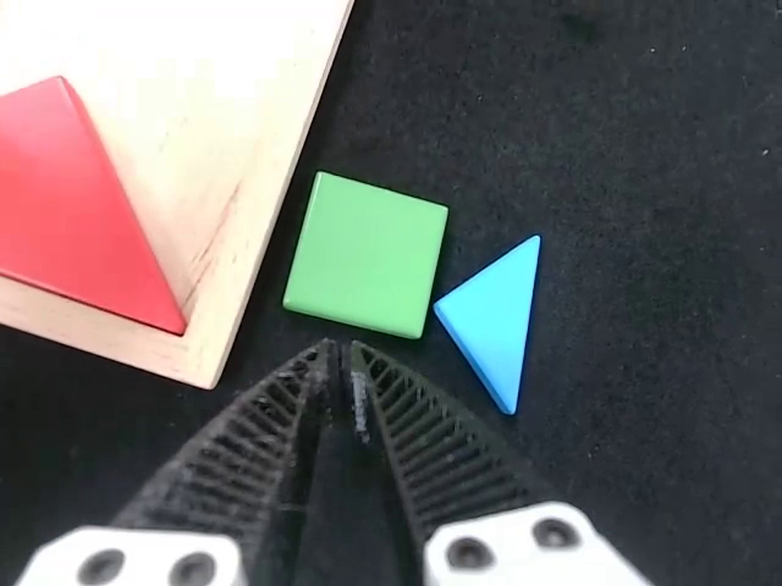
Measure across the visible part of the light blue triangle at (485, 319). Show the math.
Physical size ≈ 2.5 cm
Edge pixels: (435, 312), (528, 326)
Apparent size = √((528 - 435)² + (326 - 312)²) = 94 px
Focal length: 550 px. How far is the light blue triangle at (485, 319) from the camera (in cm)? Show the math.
Distance from the camera = focal length × physical size / apparent size = 550 × 2.5 / 94 = 14.6 cm
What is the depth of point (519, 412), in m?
0.155
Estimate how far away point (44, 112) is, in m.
0.136
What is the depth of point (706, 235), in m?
0.170
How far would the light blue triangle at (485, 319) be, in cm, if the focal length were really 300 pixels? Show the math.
Distance from the camera = focal length × physical size / apparent size = 300 × 2.5 / 94 = 8.0 cm
